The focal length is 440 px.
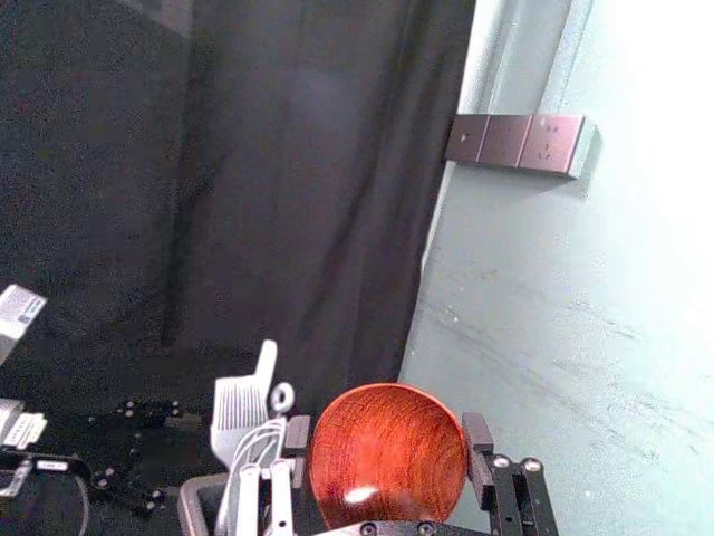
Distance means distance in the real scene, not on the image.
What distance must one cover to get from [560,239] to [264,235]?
20.53 inches

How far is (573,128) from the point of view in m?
0.66

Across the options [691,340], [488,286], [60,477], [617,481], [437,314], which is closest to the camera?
[60,477]

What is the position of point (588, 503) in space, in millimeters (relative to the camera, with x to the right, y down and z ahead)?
(340, 342, 636)

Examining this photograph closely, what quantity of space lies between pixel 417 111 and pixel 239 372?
23.90 inches

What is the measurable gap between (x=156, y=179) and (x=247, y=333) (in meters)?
0.35

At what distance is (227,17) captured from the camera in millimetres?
695

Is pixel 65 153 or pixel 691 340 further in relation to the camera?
pixel 65 153

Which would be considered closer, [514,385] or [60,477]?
[60,477]

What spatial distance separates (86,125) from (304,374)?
2.038ft

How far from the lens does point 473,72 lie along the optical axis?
85.0cm

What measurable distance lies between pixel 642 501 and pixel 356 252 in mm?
611

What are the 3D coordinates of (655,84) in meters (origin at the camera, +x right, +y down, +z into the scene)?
(0.418, -0.258, 0.608)

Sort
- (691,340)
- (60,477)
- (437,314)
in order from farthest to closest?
1. (437,314)
2. (691,340)
3. (60,477)

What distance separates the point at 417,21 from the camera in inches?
32.08

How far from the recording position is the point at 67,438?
369 millimetres

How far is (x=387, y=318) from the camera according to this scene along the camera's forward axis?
0.94 meters

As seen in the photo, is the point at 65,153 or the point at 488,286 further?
the point at 488,286

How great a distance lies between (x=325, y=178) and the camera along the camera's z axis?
2.785 ft

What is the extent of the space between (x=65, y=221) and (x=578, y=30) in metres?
0.87

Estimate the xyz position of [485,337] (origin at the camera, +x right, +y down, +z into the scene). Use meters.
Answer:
(0.237, 0.126, 0.804)

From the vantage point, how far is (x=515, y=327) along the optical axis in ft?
2.48

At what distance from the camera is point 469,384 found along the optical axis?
82.7 centimetres
